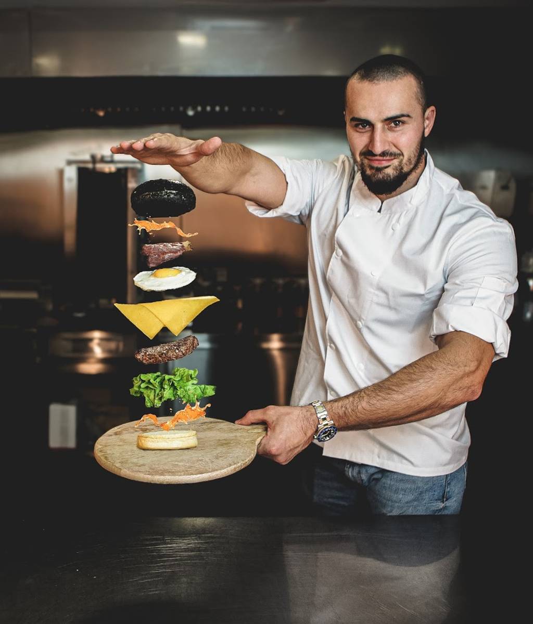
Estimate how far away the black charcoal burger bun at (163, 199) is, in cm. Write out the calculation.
Opposite edges: (130, 200), (196, 197)
Real size: about 13.8 cm
Apparent size = sqrt((196 - 130)^2 + (200 - 197)^2) = 66 px
Focal length: about 670 px
Distance from the camera = focal length * real size / apparent size = 670 * 13.8 / 66 = 140.1 cm
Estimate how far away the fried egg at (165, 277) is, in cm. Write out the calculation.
Opposite edges: (134, 284), (196, 275)
Real size: about 14.1 cm
Apparent size = sqrt((196 - 134)^2 + (284 - 275)^2) = 63 px
Distance from the camera = focal length * real size / apparent size = 670 * 14.1 / 63 = 150.0 cm
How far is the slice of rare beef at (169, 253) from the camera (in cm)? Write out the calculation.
Opposite edges: (141, 253), (190, 248)
Real size: about 10.9 cm
Apparent size = sqrt((190 - 141)^2 + (253 - 248)^2) = 49 px
Distance from the camera = focal length * real size / apparent size = 670 * 10.9 / 49 = 149.0 cm
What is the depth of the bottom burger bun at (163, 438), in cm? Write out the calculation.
Opposite edges: (136, 440), (197, 439)
Real size: about 14.0 cm
Apparent size = sqrt((197 - 136)^2 + (440 - 439)^2) = 61 px
Distance from the camera = focal length * real size / apparent size = 670 * 14.0 / 61 = 153.8 cm
